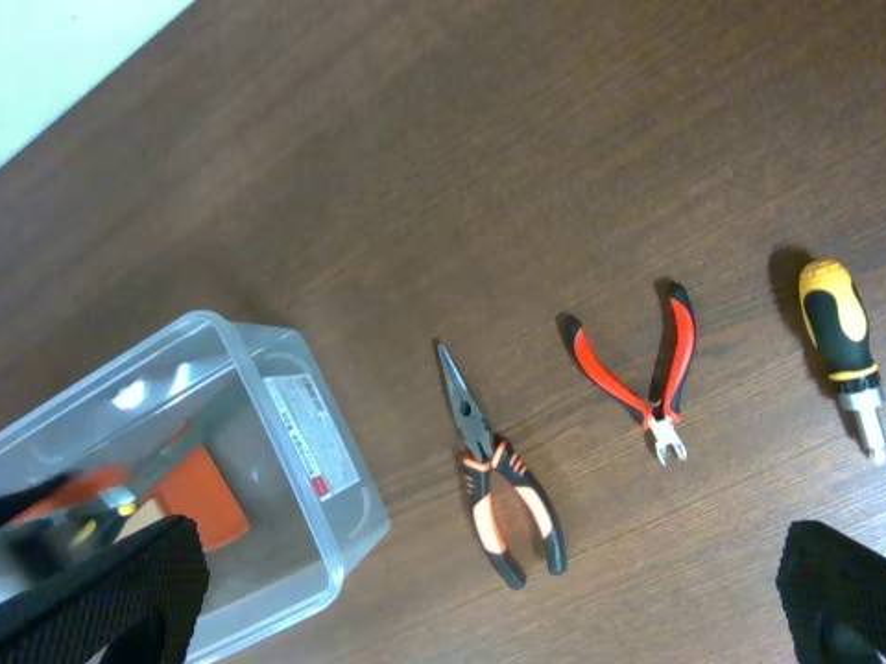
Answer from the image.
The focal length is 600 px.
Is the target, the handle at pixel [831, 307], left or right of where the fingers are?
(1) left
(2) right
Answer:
2
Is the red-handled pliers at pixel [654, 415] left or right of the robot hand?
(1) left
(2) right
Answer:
2
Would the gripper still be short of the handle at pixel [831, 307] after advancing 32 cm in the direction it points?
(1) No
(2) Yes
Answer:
1
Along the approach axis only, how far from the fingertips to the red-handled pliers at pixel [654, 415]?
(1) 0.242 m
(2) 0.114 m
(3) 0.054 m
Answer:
1
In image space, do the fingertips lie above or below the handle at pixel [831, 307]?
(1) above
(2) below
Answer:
2
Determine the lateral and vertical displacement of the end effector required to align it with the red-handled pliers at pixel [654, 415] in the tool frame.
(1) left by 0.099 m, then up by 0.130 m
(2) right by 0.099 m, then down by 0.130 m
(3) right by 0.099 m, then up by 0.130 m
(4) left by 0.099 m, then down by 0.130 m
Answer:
2
